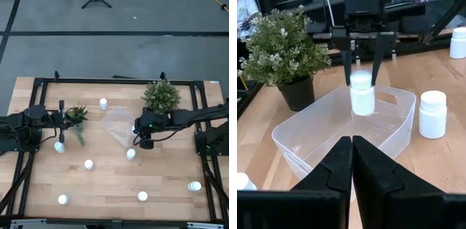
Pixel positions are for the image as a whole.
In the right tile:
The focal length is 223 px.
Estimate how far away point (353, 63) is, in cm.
69.4
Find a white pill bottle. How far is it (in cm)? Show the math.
Position in the image: (362, 97)
Opposite edges: (360, 70), (364, 115)
Size in the image = sqrt((364 - 360)^2 + (115 - 70)^2) = 45 px
Real size ≈ 7.8 cm
Distance from the camera = focal length * real size / size in the image = 223 * 7.8 / 45 = 38.7 cm
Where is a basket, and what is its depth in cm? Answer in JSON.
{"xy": [325, 129], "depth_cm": 42.2}
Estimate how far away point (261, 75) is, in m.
0.433
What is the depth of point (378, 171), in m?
0.068
